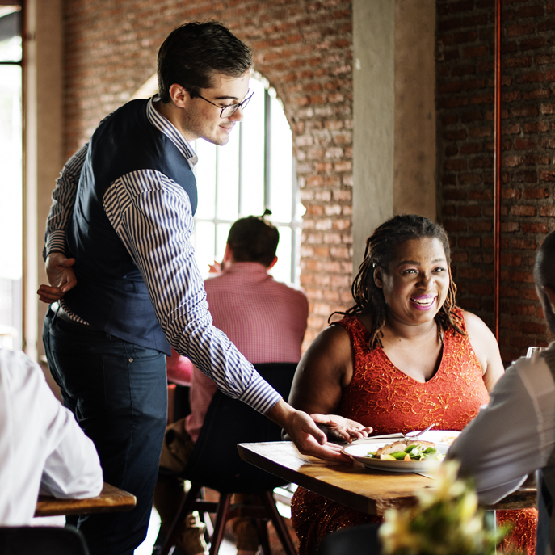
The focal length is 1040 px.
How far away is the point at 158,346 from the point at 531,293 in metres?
2.12

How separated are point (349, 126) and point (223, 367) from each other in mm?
3183

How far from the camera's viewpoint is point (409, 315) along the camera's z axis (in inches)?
122

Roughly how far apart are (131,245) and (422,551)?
65.8 inches

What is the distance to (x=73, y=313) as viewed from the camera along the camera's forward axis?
9.24ft

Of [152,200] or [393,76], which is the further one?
[393,76]

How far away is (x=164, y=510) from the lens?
450cm

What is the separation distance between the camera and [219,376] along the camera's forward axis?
2.58 meters

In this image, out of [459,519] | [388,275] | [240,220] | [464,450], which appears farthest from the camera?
[240,220]

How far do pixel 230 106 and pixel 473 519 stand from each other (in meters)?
1.86

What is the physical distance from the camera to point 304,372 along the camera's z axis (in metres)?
3.06

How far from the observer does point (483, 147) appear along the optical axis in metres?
4.68

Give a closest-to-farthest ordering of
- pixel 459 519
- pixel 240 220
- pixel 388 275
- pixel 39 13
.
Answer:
pixel 459 519, pixel 388 275, pixel 240 220, pixel 39 13

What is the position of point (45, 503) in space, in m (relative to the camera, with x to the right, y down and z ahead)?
(-0.47, 0.46, 2.10)

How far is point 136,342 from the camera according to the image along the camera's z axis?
9.16ft

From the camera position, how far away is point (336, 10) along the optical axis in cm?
561

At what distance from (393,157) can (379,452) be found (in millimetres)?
2731

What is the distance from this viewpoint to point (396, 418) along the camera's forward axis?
2.95m

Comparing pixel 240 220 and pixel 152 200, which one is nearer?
pixel 152 200

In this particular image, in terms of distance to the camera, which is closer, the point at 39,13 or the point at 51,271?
the point at 51,271

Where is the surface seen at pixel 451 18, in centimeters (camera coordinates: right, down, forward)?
(81, -120, 480)

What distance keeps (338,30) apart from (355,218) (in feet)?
3.45

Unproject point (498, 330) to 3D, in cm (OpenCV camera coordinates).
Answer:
(97, 23, 456)
